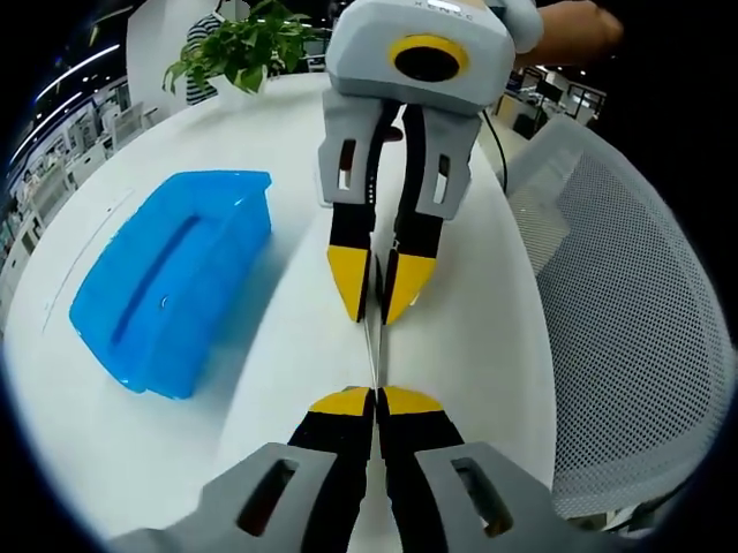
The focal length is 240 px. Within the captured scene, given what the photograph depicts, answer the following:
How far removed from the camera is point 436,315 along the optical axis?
0.161 metres

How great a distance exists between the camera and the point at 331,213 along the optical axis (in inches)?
8.50

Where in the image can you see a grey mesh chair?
(627, 347)

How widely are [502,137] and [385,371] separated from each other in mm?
4355

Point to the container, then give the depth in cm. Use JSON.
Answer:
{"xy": [172, 282], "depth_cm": 14.8}

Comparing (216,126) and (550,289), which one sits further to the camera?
(216,126)

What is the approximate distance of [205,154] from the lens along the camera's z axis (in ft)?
0.972

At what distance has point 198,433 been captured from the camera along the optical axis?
92 mm

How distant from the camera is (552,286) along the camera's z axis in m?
0.203

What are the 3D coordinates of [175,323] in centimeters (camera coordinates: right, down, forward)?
(-9.9, 2.2, 9.1)

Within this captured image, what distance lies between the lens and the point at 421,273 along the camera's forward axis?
0.426 ft

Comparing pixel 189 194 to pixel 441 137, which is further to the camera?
pixel 189 194

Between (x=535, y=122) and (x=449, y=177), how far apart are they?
5.493 meters

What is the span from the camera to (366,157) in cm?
11.3

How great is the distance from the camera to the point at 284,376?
12.5cm

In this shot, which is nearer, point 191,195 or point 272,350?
point 272,350

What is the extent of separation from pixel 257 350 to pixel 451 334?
124mm

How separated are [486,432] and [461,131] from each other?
0.170 metres

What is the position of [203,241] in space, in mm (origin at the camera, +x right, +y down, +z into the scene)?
(-152, -33, 178)

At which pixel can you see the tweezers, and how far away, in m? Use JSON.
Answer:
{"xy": [373, 343], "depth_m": 0.144}
